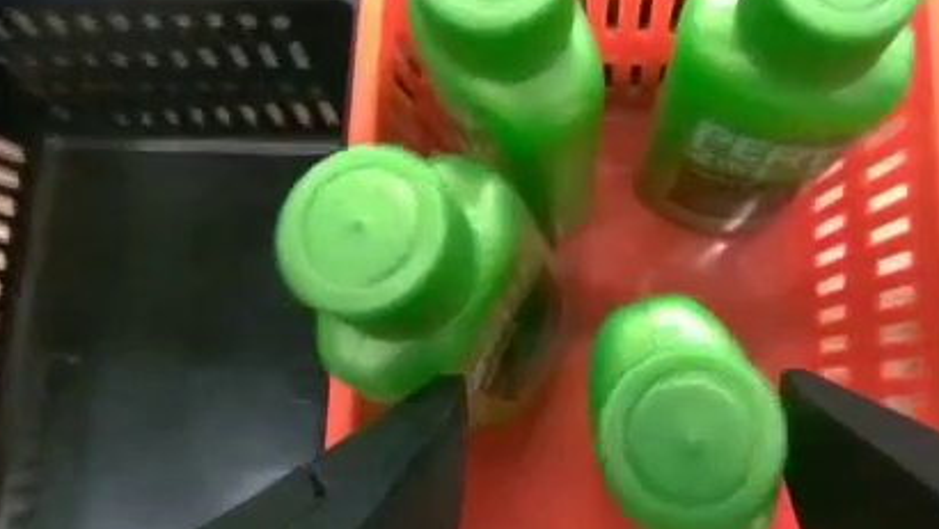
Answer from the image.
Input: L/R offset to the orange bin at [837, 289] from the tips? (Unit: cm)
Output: 5.2 cm to the right
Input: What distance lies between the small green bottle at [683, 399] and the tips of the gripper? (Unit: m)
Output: about 0.027 m
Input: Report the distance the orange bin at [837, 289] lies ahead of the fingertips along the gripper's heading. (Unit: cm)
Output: about 6.1 cm
